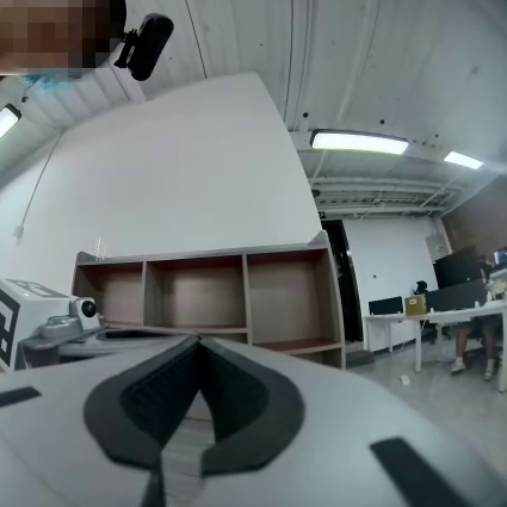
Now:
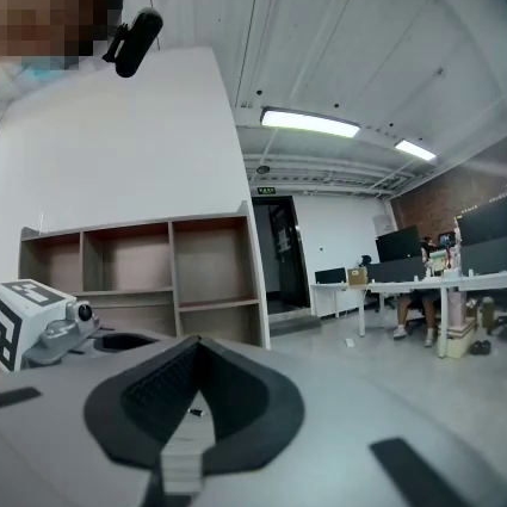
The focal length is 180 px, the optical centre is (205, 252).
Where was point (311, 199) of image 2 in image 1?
[362, 222]
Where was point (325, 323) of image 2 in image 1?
[378, 359]
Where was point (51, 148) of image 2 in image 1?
[108, 173]
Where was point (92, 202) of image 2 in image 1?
[152, 229]
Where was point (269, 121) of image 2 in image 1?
[318, 143]
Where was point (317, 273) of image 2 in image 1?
[371, 303]
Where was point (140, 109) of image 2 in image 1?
[196, 136]
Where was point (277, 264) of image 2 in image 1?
hidden
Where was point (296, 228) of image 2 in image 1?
[347, 254]
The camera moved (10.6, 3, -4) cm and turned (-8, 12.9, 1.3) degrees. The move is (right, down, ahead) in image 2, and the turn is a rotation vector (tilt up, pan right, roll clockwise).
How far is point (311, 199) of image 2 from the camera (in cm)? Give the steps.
In image 1: (362, 222)
Lens distortion: too large to triangulate
Depth by eye: about 342.3 cm
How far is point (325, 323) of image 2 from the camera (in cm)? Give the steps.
In image 1: (378, 359)
Lens distortion: too large to triangulate
Depth by eye: about 277.6 cm
